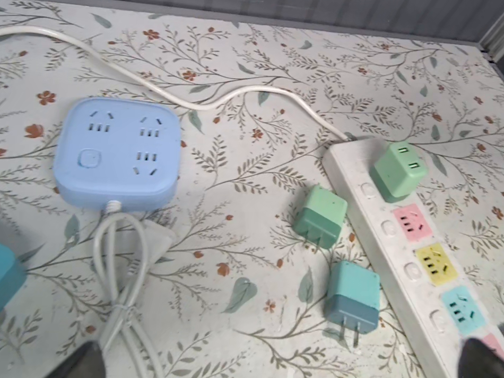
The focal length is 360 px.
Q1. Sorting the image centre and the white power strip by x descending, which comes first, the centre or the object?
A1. the object

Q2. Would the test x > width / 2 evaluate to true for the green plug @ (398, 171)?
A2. yes

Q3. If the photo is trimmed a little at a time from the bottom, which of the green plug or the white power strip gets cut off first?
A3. the white power strip

